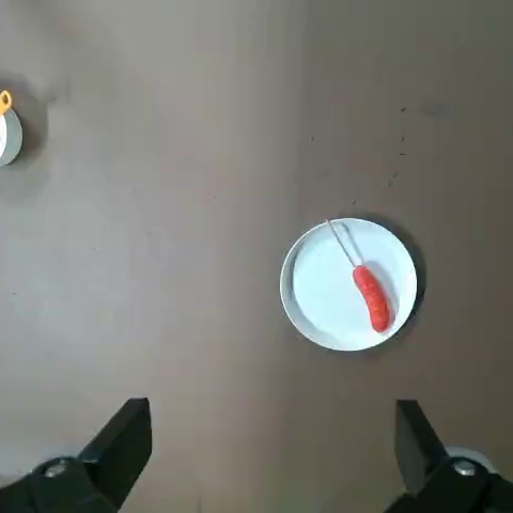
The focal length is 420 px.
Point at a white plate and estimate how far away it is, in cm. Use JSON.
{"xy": [324, 305], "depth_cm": 57.8}
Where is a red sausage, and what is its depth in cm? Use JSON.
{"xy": [369, 288], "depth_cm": 54.5}
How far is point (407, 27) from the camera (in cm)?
51.5
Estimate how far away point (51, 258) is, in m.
0.606
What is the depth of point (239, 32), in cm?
53.2
